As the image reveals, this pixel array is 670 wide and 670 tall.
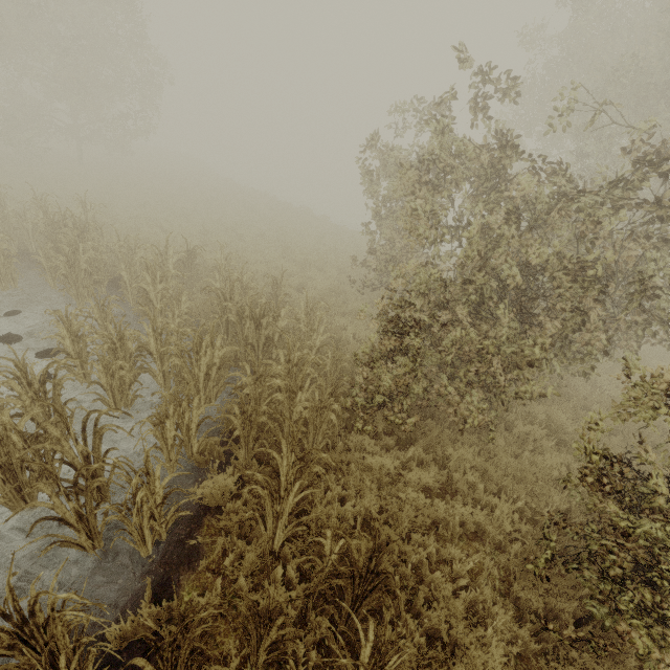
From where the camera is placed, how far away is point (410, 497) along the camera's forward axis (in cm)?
506

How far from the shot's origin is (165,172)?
2728cm

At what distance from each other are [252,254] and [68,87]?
719 inches

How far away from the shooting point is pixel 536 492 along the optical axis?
5.41 metres

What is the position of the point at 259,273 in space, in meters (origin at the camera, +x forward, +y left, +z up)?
(11.83, 2.68, 2.16)

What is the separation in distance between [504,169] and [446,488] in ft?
17.8

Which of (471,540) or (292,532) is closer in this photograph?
(292,532)

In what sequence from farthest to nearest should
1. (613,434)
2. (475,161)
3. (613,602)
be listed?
(613,434), (475,161), (613,602)

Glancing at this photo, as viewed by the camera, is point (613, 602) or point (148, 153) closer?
point (613, 602)

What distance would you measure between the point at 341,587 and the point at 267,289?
325 inches

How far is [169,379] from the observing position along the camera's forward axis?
256 inches

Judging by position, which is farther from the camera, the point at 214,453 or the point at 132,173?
the point at 132,173

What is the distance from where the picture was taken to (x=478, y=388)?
19.5 ft

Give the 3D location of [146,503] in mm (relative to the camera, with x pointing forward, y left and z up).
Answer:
(3773, 2128, -1893)

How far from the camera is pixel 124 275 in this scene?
8609 mm

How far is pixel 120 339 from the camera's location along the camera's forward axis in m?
5.92

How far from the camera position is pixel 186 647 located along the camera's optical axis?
271 centimetres

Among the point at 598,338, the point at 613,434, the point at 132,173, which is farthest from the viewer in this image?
the point at 132,173

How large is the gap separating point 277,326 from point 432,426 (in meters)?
3.83

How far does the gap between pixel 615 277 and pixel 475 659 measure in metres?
5.49

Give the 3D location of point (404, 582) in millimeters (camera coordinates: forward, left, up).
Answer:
(4336, -901, -3205)

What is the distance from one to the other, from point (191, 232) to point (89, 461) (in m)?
12.2
